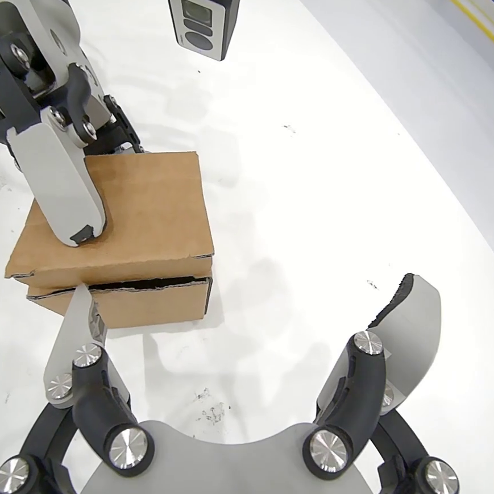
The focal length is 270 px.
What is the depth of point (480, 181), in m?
1.25
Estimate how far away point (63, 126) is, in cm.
11.4
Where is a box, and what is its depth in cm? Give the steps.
Position in the image: (146, 272)
Opposite edges: (15, 245), (210, 237)
Apparent span = sqrt((210 - 15)**2 + (245 - 237)**2) = 195 px
Actual span ~ 8.4 cm
Depth = focal length * actual span / apparent span = 270 * 8.4 / 195 = 11.6 cm
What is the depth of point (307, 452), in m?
0.06
